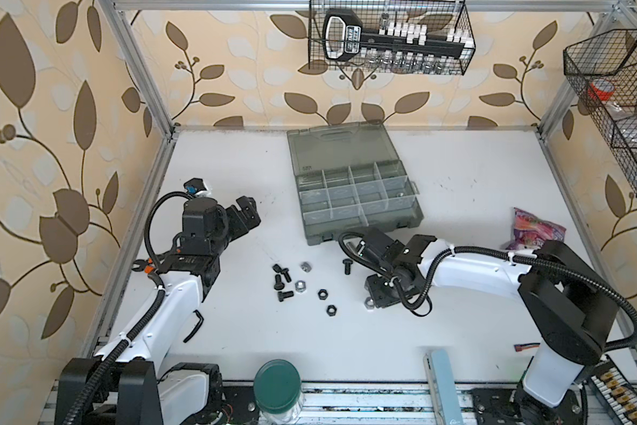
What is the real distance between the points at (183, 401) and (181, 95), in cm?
85.5
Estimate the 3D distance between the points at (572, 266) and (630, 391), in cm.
47.8
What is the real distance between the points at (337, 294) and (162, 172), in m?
0.630
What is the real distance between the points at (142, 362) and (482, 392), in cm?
63.6
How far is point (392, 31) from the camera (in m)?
0.835
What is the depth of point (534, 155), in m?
1.178
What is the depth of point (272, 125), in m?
1.261
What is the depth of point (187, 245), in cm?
66.6
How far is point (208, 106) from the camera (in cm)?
121.0
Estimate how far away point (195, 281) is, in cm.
59.0
